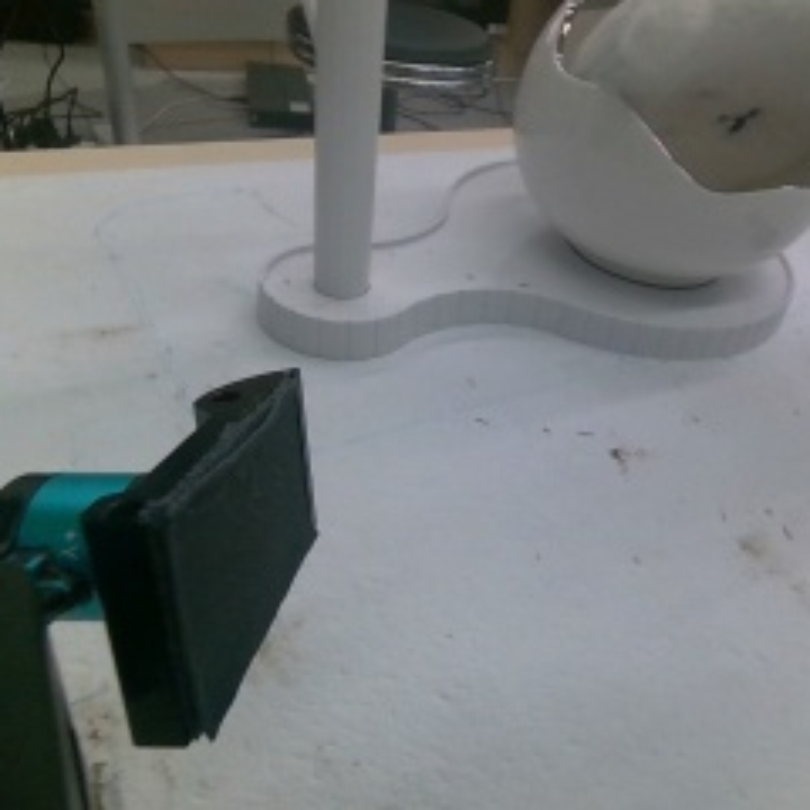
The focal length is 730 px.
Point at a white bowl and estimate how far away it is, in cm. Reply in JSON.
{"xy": [676, 234], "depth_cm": 27.4}
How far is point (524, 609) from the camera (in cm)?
18.9
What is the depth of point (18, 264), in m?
0.264
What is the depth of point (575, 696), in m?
0.172
